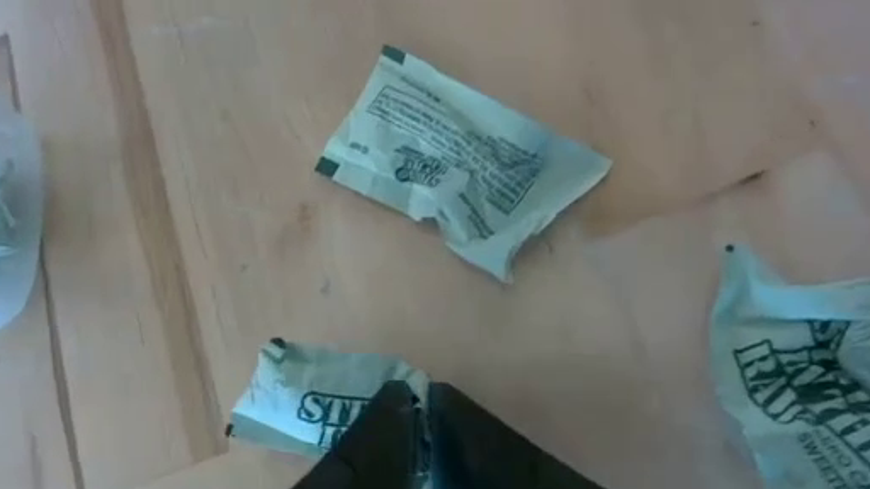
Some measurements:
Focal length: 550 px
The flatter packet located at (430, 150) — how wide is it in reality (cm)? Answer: 2.7 centimeters
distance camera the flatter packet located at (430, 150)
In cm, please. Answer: 11.6 centimeters
